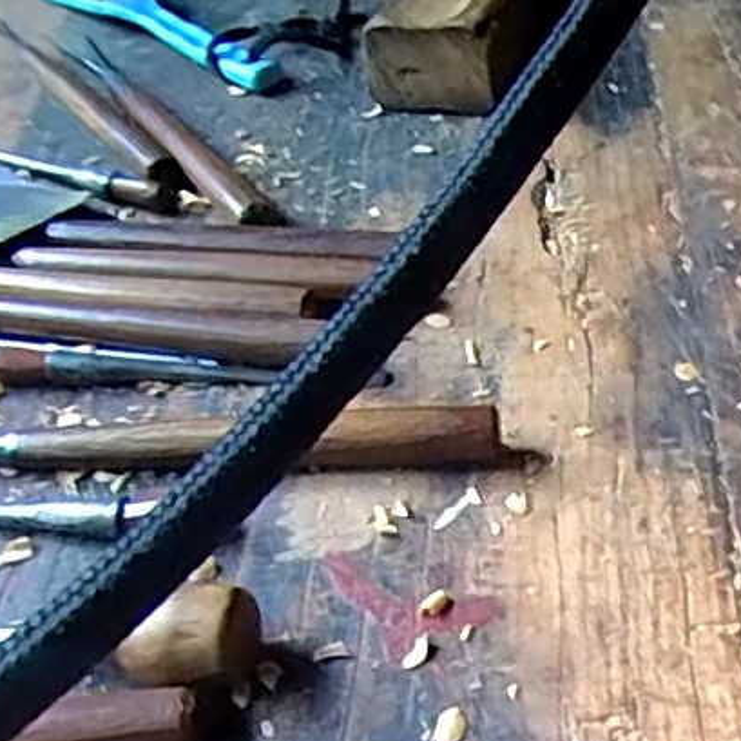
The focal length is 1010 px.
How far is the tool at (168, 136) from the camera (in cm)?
50.6
